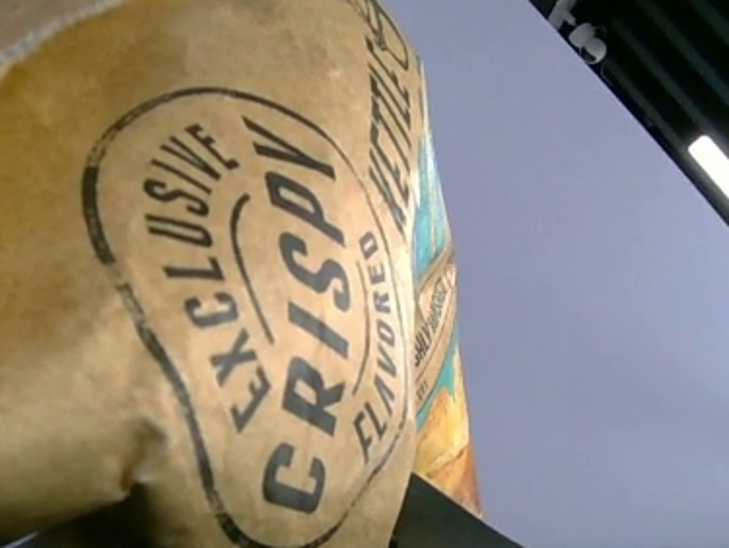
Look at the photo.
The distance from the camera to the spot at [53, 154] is 0.06 m.
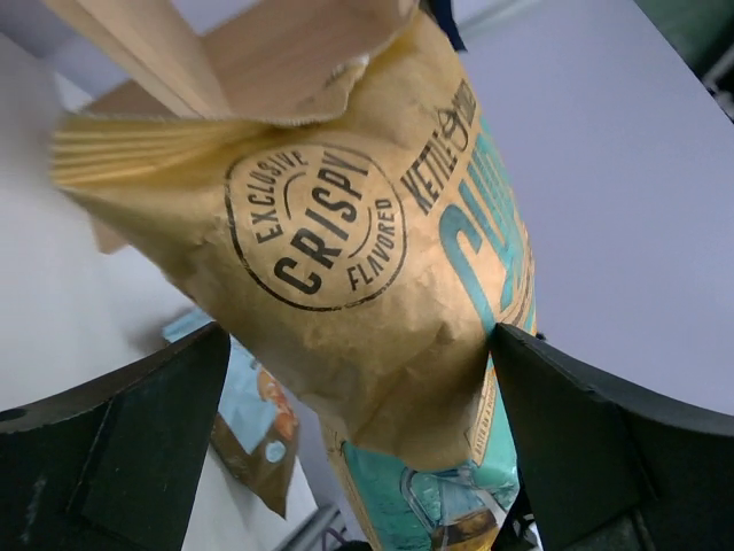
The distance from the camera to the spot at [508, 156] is 0.85 m.
